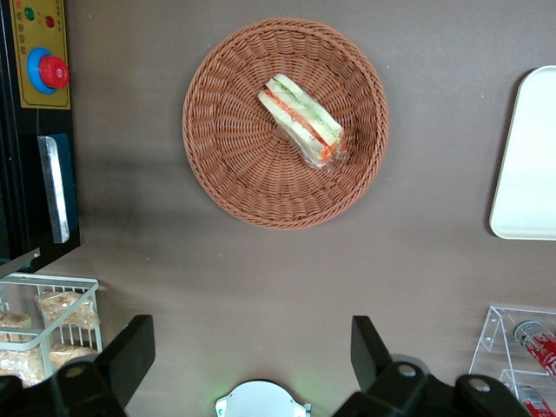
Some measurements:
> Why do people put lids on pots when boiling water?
to trap heat and boil faster
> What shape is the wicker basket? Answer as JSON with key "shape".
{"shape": "round"}
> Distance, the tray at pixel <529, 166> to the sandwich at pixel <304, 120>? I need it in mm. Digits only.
374
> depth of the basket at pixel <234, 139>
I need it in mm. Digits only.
527
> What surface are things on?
a plain grey surface
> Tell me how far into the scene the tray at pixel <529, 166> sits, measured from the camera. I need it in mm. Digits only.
524
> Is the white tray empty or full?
The part of the white tray in view is empty.
